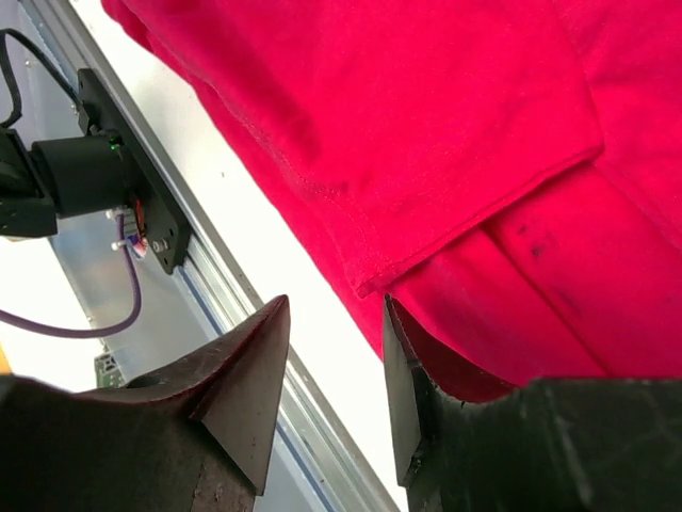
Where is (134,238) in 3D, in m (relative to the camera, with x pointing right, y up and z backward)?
(-0.218, 0.016, -0.422)

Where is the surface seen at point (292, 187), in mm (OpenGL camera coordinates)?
(-28, 33, -208)

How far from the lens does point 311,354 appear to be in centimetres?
25.7

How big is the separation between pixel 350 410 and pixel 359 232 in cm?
11.8

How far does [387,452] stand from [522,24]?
0.692ft

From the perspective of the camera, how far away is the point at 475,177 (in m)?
0.14

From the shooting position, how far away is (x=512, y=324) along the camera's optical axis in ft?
0.48

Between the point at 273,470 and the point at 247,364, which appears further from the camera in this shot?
the point at 273,470

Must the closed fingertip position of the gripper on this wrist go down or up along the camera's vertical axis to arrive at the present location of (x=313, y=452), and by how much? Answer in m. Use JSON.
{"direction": "down", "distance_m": 0.120}

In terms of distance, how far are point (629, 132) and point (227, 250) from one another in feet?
0.83

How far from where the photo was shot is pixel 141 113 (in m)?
0.34

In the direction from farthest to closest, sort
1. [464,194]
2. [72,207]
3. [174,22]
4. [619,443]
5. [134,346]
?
1. [134,346]
2. [72,207]
3. [174,22]
4. [464,194]
5. [619,443]

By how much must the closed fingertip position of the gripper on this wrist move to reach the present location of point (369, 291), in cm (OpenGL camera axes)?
(1.4, 0.2, -2.9)

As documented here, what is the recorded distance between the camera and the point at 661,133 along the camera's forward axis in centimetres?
10.2

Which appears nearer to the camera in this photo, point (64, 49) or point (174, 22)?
point (174, 22)

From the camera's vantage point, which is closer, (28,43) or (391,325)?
(391,325)

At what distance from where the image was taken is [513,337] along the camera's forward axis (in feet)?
0.48

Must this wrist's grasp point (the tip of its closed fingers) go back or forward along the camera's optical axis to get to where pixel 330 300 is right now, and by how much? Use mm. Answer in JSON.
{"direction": "forward", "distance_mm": 77}

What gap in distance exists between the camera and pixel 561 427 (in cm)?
3.1

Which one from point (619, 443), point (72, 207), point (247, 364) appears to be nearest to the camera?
point (619, 443)

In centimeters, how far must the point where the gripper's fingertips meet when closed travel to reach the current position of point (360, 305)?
5.1

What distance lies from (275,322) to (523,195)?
84 mm

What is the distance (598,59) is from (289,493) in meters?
0.36

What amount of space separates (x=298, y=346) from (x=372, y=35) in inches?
7.20

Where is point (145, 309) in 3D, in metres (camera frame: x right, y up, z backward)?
(-0.232, -0.063, -0.472)

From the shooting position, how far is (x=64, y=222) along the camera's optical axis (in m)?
0.67

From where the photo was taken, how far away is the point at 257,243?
0.26 meters
